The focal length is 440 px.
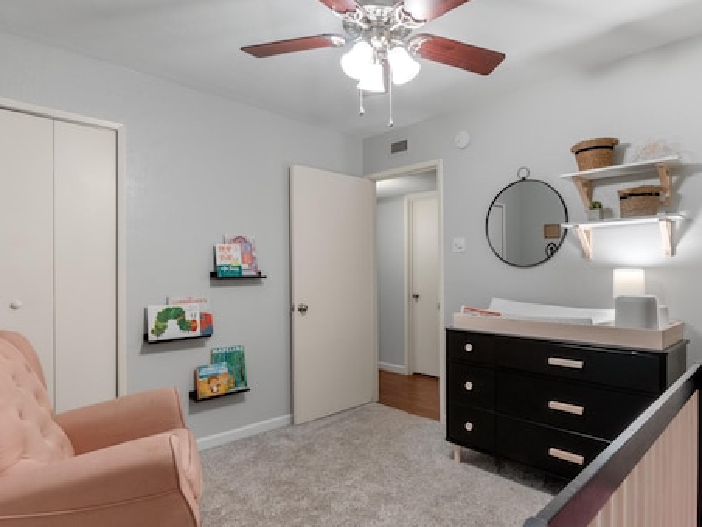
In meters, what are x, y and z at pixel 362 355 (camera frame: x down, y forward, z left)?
(0.80, 3.77, -0.12)

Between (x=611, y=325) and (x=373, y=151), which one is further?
(x=373, y=151)

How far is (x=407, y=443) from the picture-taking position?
2885mm

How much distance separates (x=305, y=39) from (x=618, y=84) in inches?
69.6

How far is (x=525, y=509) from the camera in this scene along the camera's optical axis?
2010mm

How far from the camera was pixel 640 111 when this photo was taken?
225 cm

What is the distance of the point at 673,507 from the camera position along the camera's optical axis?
39.9 inches

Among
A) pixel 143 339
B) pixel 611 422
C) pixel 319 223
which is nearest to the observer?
pixel 611 422

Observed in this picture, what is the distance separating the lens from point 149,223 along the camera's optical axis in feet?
9.22

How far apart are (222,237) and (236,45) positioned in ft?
3.96

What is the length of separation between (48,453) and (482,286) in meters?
2.46

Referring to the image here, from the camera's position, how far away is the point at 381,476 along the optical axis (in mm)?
2434

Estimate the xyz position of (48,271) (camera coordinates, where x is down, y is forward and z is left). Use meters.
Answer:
(0.05, 2.48, 1.57)

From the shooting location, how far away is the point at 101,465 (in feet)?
4.50

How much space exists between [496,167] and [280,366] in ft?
6.97

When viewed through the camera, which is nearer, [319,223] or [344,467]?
[344,467]

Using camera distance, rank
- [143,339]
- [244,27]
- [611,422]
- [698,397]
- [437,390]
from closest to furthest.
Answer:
[698,397]
[611,422]
[244,27]
[143,339]
[437,390]

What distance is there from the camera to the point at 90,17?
2.23m

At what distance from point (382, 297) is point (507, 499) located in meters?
3.27

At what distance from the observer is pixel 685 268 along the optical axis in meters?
2.06

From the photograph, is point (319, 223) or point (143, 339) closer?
point (143, 339)

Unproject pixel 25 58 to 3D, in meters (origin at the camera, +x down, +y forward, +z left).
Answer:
(-1.04, 2.46, 1.64)

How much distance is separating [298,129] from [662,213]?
101 inches
